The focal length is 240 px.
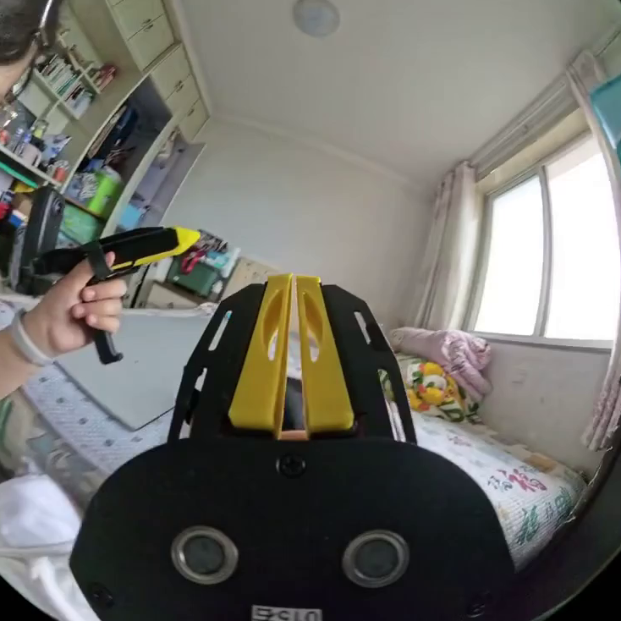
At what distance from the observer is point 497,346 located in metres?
1.364

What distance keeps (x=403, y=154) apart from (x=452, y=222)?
1054 millimetres

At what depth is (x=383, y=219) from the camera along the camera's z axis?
2.698 meters

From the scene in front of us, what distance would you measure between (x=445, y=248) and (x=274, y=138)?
244.0 cm

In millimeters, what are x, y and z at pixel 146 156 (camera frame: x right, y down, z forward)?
(-1665, -1516, 1739)

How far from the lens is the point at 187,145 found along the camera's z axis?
230.7 centimetres

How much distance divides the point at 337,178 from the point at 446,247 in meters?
1.519

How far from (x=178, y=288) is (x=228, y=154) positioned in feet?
5.855

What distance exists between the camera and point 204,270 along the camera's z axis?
84.20 inches

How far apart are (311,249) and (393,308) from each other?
117.4cm

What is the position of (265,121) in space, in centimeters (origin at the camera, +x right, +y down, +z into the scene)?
(-56.0, -240.7, 242.0)

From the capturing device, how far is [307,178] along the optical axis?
8.467 feet

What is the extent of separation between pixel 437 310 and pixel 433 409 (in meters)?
1.110

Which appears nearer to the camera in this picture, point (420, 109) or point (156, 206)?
point (420, 109)

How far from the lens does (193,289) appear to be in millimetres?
2135

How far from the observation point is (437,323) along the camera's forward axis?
1984 mm

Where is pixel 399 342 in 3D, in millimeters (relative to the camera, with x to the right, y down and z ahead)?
(662, 244, 1717)

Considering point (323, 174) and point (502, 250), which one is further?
point (323, 174)

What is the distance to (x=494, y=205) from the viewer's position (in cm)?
194.2

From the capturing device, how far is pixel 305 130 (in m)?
2.443

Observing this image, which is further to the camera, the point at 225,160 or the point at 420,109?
the point at 225,160
